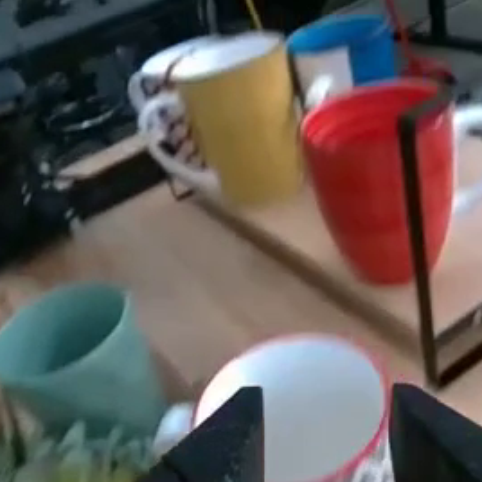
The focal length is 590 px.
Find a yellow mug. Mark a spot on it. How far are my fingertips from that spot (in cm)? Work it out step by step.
Where the fingertips would meet: pixel (331, 410), depth ≈ 10.9 cm
Yellow mug: pixel (231, 78), depth ≈ 42.8 cm
Forward = object depth - fingertip depth = 42.8 - 10.9 = 31.9 cm
Right of the fingertips ≈ -4.2 cm
Down from the fingertips ≈ -18.9 cm
Distance = √(forward² + right² + down²) = √(31.9² + (-4.2)² + (-18.9)²) = 37.3 cm
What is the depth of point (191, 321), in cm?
47.8
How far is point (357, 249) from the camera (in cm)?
35.7
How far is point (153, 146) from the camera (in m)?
0.47
